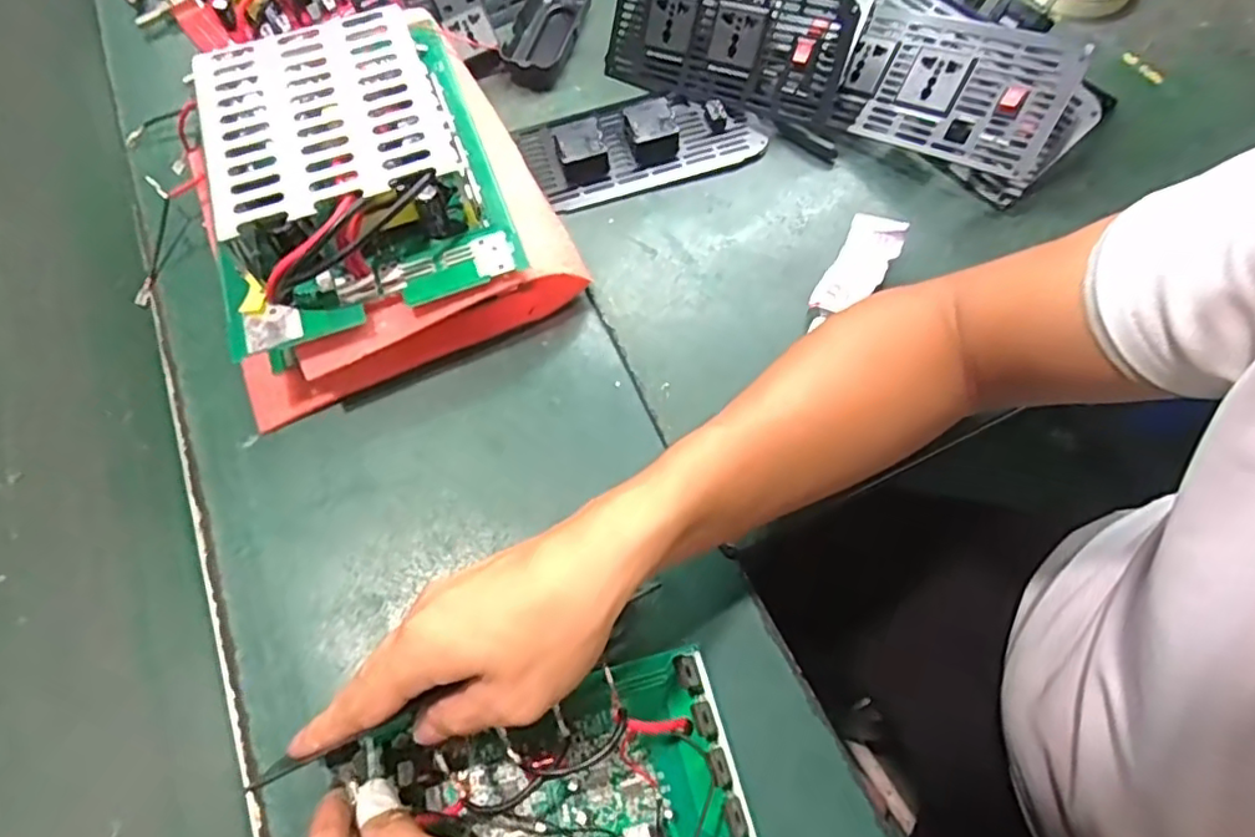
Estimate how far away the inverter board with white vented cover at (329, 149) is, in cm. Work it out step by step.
Opposite edges: (251, 42), (357, 328)
Physical span ≈ 19.8 cm
Apparent span = sqrt((357 - 251)^2 + (328 - 42)^2) = 305 px
Focal length ≈ 700 px
Distance from the camera = focal length * physical span / apparent span = 700 * 19.8 / 305 = 45.4 cm
